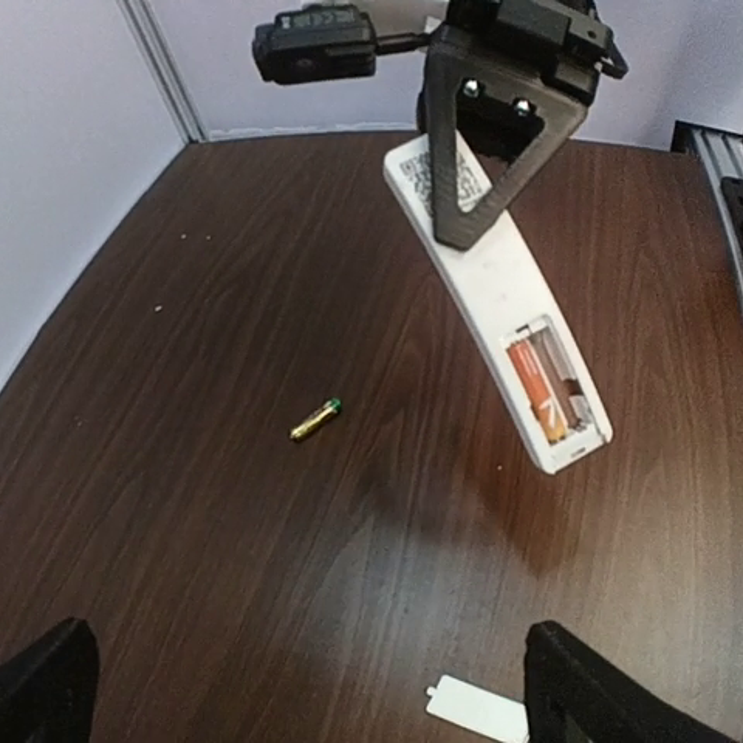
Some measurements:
fingertips to the orange battery @ (547, 410): 15 cm
left or right from the fingertips to the gold battery @ (333, 406): right
the gold battery @ (333, 406) depth along approach from fingertips: 28 cm
